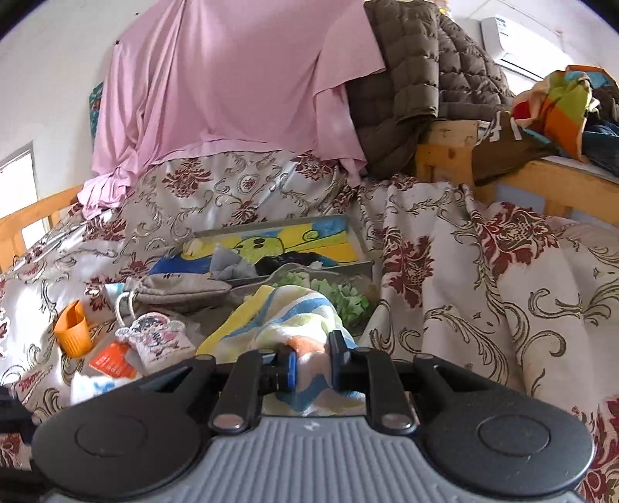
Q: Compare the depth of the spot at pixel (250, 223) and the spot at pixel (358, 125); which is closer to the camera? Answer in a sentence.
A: In the depth comparison of the spot at pixel (250, 223) and the spot at pixel (358, 125), the closer one is the spot at pixel (250, 223).
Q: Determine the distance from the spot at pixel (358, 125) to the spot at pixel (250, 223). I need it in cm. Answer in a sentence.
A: distance from the spot at pixel (358, 125) to the spot at pixel (250, 223) is roughly 45.2 centimetres
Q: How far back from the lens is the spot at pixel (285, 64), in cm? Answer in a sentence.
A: The scene depth at the spot at pixel (285, 64) is 91.9 centimetres.
